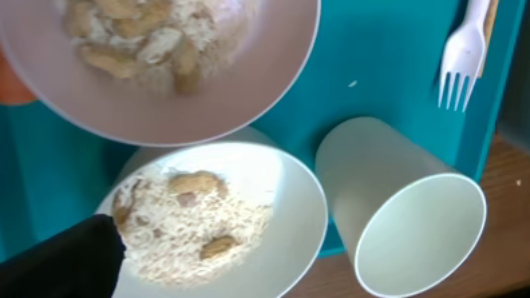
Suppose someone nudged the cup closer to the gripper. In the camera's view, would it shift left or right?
left

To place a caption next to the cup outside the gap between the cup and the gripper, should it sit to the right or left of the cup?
right

